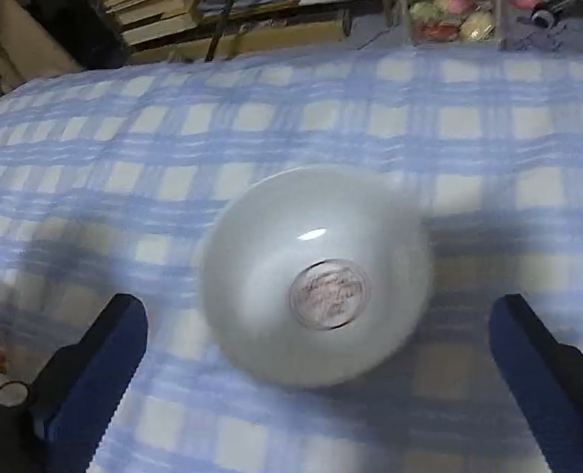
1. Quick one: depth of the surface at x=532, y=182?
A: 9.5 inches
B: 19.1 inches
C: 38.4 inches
A
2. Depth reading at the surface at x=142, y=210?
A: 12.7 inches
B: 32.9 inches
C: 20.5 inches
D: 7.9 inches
A
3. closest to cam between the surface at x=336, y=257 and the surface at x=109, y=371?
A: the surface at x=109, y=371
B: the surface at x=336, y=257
A
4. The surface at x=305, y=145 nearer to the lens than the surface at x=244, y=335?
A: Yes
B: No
B
